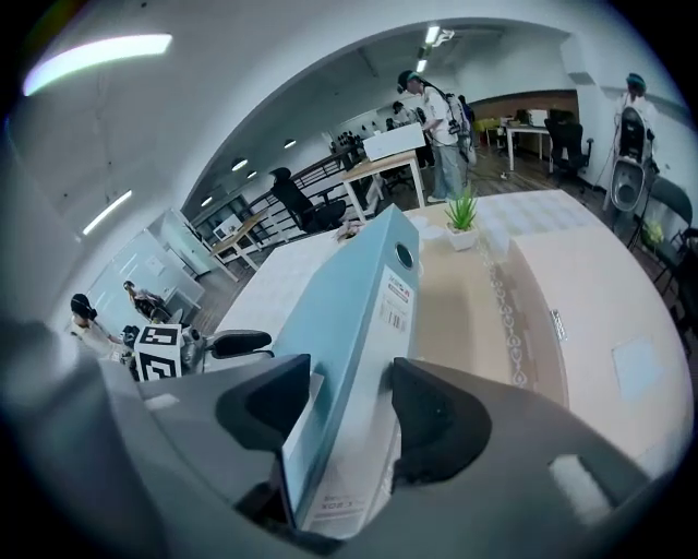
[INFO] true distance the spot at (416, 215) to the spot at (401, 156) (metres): 1.319
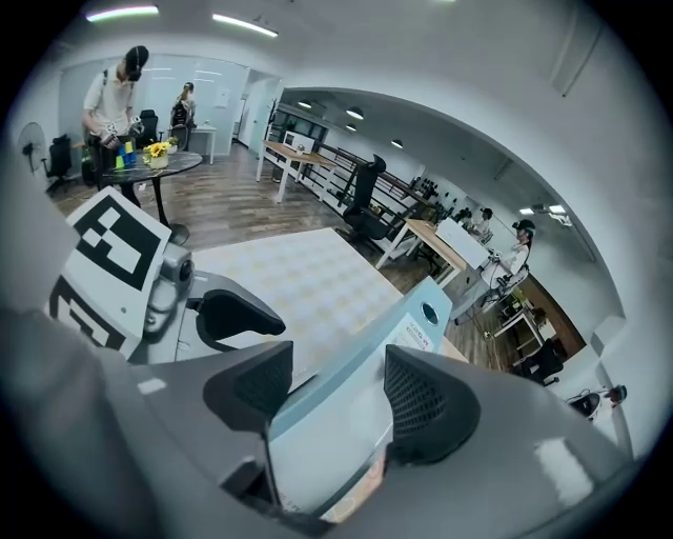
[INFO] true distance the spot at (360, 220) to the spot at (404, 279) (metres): 1.067
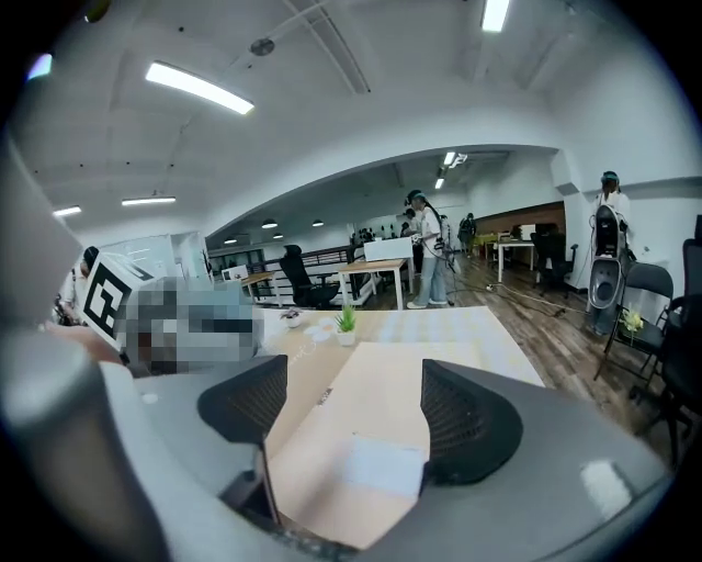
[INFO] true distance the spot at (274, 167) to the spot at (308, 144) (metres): 0.806
